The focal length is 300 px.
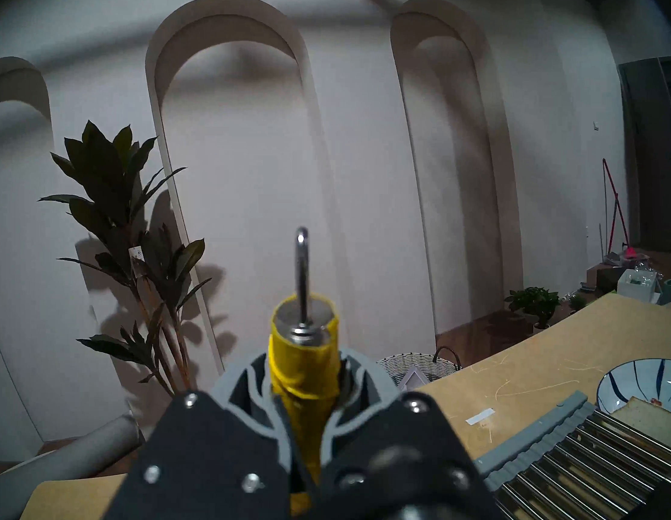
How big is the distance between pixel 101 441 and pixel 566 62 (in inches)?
177.17

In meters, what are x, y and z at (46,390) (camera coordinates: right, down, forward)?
(-1.659, 0.768, 1.291)

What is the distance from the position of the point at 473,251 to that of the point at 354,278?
1.026 metres

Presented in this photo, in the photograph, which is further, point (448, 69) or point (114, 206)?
point (448, 69)

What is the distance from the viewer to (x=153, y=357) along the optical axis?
123.0 centimetres

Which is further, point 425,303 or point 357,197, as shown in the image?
point 425,303

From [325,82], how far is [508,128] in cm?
126.4

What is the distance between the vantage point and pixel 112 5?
1.036m

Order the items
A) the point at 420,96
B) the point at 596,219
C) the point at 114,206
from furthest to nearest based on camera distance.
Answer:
the point at 596,219 → the point at 420,96 → the point at 114,206

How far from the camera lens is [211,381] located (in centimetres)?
144.7

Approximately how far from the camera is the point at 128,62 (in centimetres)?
111.7

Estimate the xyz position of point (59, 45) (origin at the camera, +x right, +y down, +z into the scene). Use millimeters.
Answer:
(-1305, -1042, 975)

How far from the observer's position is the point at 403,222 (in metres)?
1.683

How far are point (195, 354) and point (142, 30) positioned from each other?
5.282 feet

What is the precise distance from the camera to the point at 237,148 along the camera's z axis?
1518mm

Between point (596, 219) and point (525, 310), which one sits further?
point (596, 219)

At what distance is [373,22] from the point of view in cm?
148.2

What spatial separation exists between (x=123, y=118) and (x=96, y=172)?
41.9 cm

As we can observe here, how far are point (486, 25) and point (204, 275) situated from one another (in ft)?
7.957

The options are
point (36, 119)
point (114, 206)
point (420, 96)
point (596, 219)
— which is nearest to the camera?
point (114, 206)

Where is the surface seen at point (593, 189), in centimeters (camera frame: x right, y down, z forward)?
(251.5, -67.6, 256.9)

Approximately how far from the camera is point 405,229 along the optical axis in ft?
5.558

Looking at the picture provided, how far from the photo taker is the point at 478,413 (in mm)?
387
